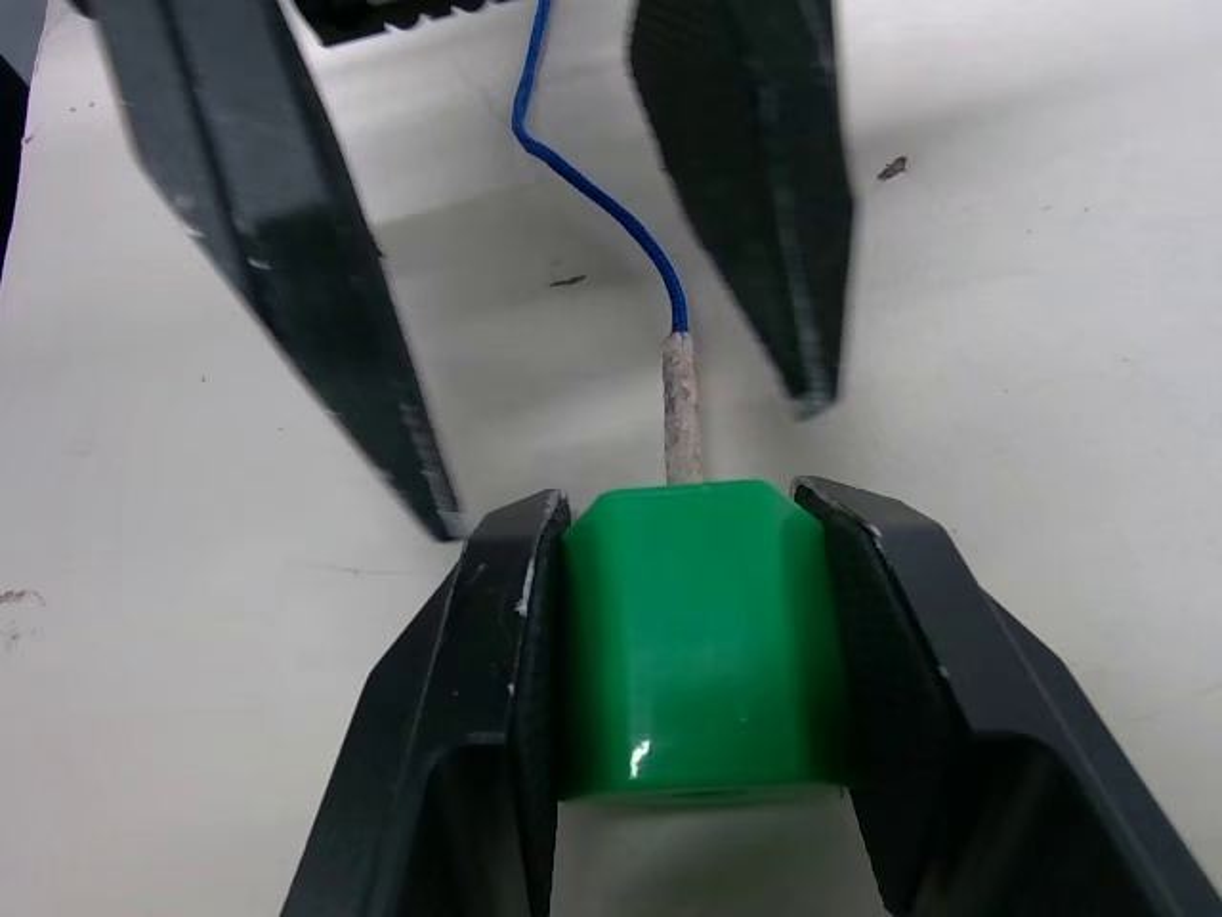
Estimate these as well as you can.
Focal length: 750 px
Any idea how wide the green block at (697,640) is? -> ~1.1 in
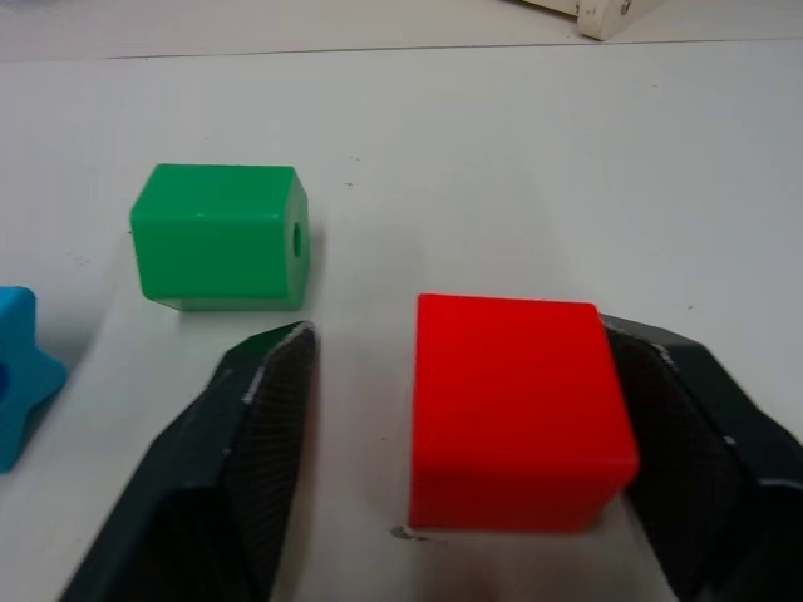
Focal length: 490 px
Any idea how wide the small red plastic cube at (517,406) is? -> ~1.2 in
